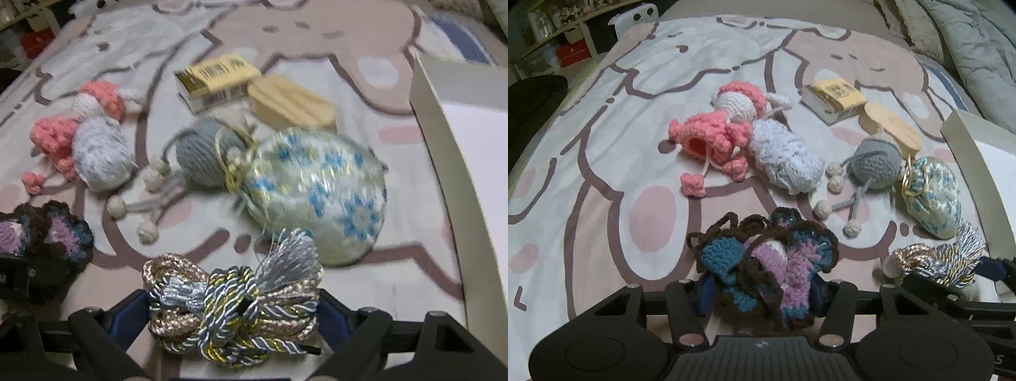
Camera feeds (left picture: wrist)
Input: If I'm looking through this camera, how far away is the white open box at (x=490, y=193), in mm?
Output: It's about 186 mm away.
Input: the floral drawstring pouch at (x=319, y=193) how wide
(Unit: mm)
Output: Probably around 97 mm.
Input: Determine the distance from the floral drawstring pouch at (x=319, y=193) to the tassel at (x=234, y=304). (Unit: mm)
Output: My estimate is 90 mm.
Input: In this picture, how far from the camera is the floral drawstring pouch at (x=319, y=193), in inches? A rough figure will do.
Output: It's about 7 in away.
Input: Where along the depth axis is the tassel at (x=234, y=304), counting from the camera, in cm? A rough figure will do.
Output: Somewhere near 12 cm.
